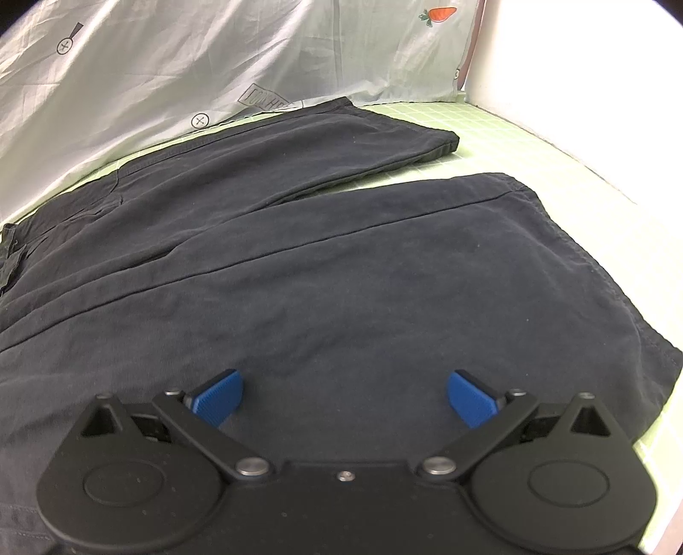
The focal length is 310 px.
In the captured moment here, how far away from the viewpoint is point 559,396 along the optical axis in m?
0.137

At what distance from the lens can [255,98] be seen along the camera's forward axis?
1.431 ft

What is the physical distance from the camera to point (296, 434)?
132 millimetres

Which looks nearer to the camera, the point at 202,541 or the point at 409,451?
the point at 202,541

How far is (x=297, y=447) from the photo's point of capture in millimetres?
128

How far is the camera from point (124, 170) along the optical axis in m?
0.335

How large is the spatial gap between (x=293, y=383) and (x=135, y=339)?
0.104 metres

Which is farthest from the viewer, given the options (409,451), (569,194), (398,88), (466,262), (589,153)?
(398,88)

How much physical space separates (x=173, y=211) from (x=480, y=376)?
0.281m

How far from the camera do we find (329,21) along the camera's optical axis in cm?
36.8

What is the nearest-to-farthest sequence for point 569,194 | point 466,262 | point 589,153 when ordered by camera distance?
1. point 466,262
2. point 569,194
3. point 589,153

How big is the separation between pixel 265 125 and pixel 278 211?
0.874 ft

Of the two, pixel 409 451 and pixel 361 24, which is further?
pixel 361 24

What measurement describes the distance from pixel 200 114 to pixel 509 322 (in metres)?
0.521

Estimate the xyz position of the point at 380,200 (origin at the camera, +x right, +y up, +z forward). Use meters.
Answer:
(0.030, 0.071, 0.235)

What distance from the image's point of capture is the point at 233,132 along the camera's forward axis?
1.296 ft

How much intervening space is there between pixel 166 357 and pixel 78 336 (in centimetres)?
8.3

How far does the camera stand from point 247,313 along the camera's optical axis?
0.573 ft

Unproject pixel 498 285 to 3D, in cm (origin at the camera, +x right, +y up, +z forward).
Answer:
(10.1, 0.5, 18.9)

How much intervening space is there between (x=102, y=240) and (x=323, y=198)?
0.209m

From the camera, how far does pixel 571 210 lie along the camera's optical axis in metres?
0.276

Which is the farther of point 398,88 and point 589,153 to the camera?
point 398,88

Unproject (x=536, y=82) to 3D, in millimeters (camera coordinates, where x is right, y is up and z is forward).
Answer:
(344, 373, 389)
